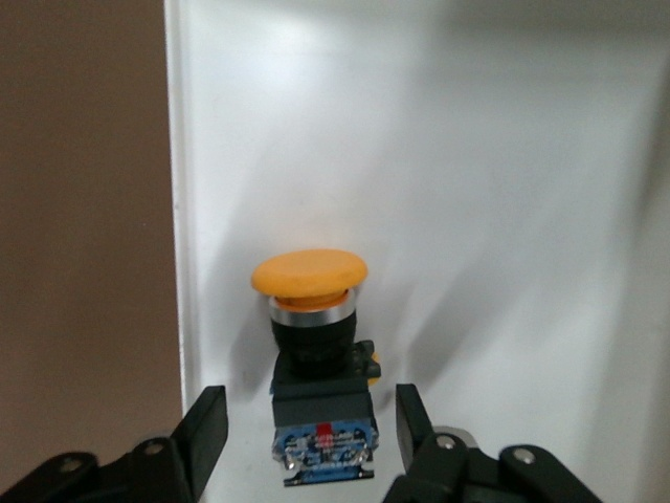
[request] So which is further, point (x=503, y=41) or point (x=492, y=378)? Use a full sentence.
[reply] In this photo, of point (x=503, y=41) and point (x=492, y=378), the more distant one is point (x=492, y=378).
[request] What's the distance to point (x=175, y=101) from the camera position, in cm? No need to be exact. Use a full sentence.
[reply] The camera is separated from point (x=175, y=101) by 19 cm.
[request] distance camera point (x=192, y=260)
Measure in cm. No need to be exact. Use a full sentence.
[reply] The image puts point (x=192, y=260) at a depth of 20 cm.
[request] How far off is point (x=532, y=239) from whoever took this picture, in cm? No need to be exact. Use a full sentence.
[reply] The depth at point (x=532, y=239) is 21 cm.
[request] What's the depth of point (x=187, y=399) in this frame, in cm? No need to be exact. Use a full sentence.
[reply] Point (x=187, y=399) is at a depth of 21 cm.
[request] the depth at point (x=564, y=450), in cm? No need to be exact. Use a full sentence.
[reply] Point (x=564, y=450) sits 23 cm from the camera.
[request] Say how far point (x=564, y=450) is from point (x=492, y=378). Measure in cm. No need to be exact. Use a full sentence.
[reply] The vector from point (x=564, y=450) to point (x=492, y=378) has a length of 7 cm.
